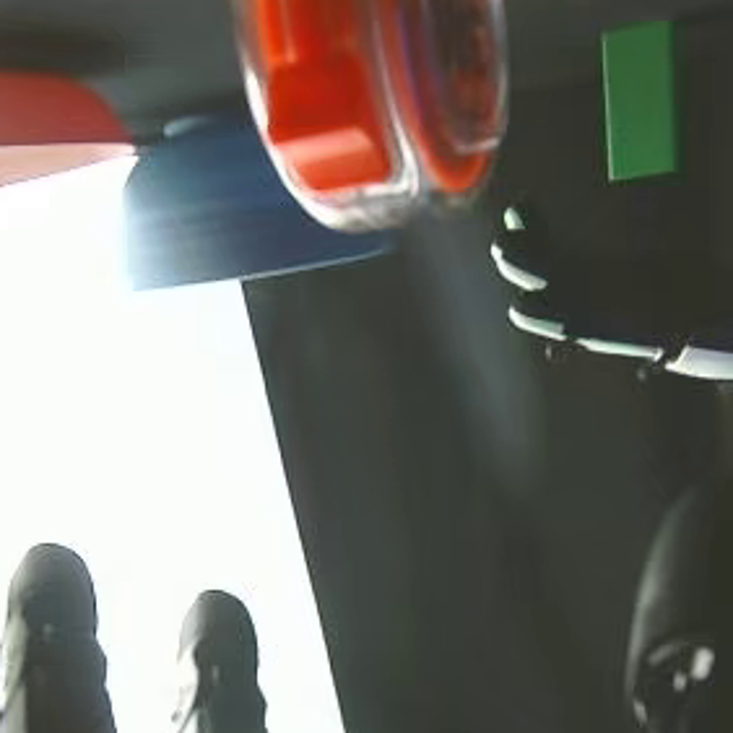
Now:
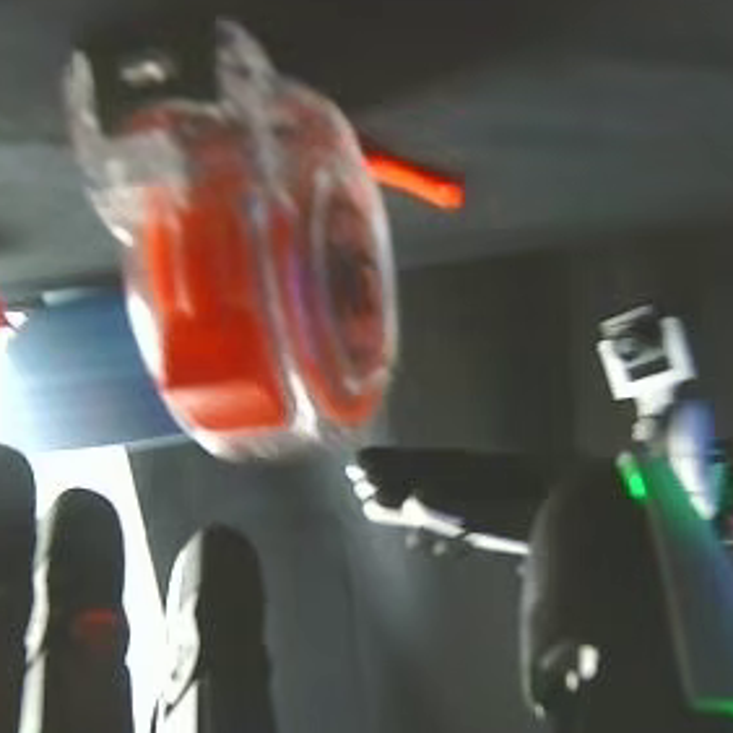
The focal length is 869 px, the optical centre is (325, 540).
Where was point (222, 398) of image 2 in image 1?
[327, 150]
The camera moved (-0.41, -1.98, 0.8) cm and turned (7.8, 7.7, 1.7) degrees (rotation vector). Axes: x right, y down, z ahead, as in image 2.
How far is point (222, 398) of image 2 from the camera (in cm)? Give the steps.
In image 1: (327, 150)
Lens distortion: small
Corrected for the turn = (327, 150) rotated by (-7.8, -7.7, -1.7) degrees = (203, 284)
Disparity in y = 284 - 398 = -114 px
Pixels from centre = 284 - 540 = -256 px
Depth = (focal length × move down - pixels from centre × move ahead) / disparity = (869 × (-1.98) - (-256) × 0.8) / (-114) = (-1720.62 - (-204.8)) / (-114) = -1515.82 / (-114) = 13.3 cm
